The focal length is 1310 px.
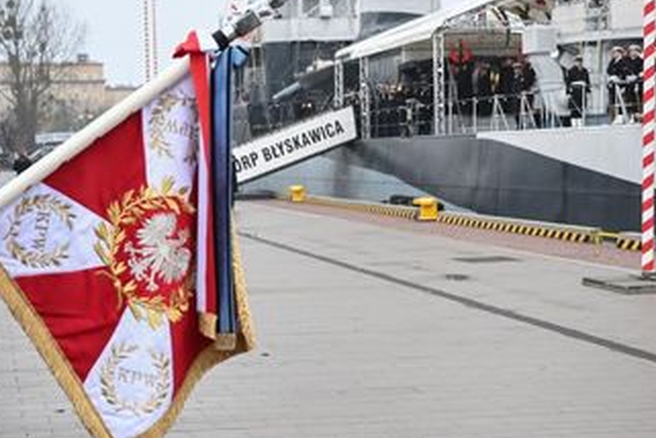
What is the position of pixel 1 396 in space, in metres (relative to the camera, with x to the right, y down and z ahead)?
(-2.37, 1.28, 9.37)

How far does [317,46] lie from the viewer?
4199cm

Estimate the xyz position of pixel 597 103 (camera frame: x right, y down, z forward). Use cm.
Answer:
(549, -234, 2720)

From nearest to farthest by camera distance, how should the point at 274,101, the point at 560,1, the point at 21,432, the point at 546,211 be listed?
the point at 21,432 < the point at 546,211 < the point at 560,1 < the point at 274,101

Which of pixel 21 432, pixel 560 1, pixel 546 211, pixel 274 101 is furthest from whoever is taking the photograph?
pixel 274 101

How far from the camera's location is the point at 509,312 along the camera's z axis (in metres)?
13.3

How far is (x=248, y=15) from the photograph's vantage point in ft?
14.8

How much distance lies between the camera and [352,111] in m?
34.6

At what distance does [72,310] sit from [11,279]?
0.24m

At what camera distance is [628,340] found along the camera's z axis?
11.3m

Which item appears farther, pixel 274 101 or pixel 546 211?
pixel 274 101

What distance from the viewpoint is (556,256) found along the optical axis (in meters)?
18.9

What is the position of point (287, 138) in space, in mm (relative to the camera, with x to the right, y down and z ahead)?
(-1099, -2148, 35239)

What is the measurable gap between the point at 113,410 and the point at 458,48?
1123 inches

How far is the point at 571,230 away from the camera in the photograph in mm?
22247

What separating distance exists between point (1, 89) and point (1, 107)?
7.79 m

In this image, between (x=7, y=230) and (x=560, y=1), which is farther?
(x=560, y=1)

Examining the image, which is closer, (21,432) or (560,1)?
(21,432)

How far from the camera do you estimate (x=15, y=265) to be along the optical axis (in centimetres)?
446

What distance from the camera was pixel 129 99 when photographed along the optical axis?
14.7 feet

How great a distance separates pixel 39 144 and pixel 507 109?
27.4 metres

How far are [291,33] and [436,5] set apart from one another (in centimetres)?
462

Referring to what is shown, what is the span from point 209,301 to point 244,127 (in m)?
34.3
